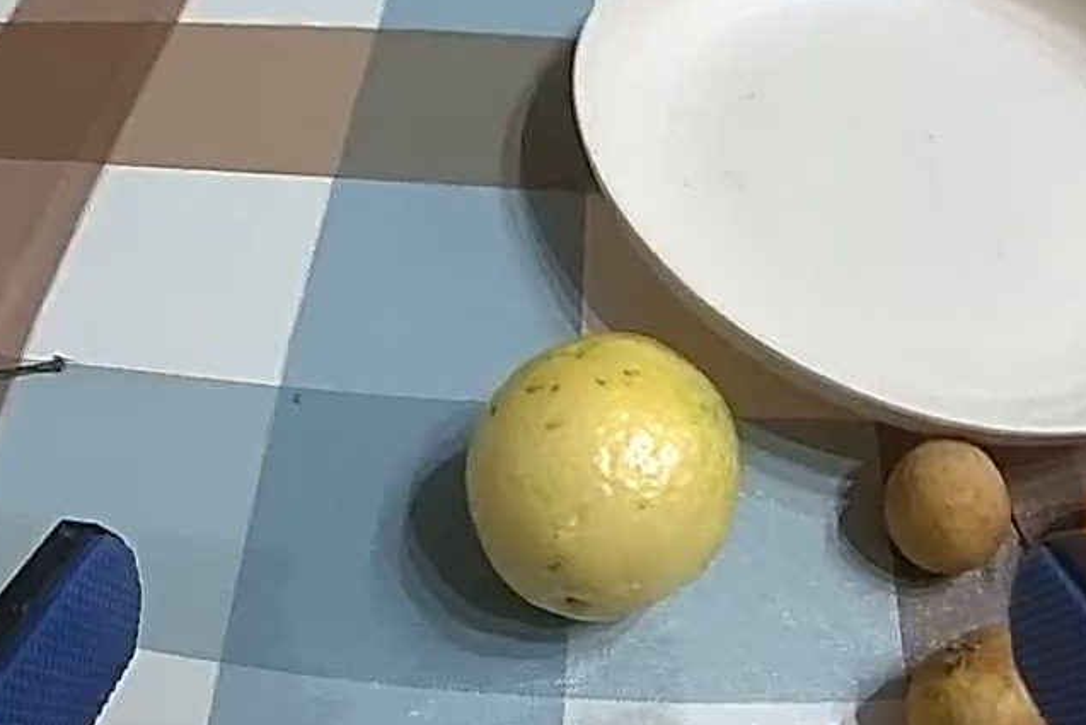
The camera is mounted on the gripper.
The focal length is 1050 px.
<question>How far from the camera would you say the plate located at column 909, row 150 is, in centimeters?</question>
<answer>28.0 cm</answer>
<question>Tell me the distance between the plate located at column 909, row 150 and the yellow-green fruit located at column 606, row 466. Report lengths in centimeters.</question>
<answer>15.6 cm</answer>
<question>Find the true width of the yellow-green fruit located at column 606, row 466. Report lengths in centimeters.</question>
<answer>4.7 cm</answer>
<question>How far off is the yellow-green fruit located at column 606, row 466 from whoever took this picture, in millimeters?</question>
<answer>165 mm</answer>
